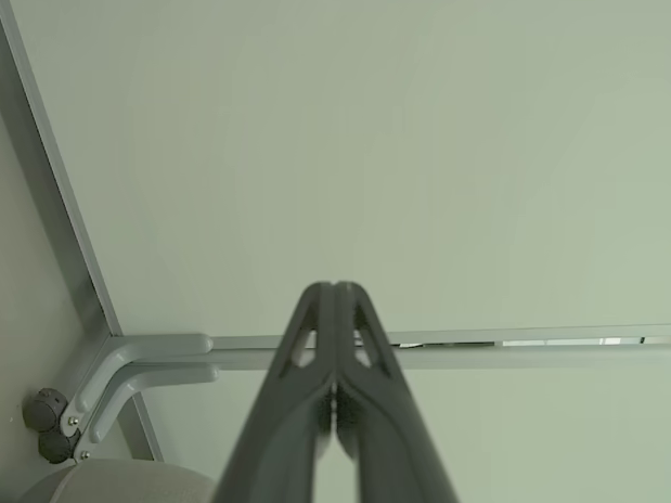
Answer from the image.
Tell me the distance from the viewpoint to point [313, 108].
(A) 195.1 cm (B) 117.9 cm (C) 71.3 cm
C

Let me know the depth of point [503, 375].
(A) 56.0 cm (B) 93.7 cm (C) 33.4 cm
B

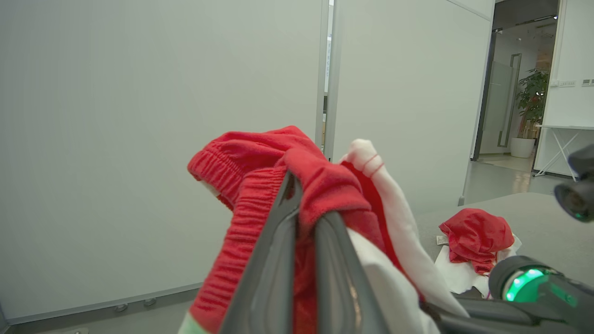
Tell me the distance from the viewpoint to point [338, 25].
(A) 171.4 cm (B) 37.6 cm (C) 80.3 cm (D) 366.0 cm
C

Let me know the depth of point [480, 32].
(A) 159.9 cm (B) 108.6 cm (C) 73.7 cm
B

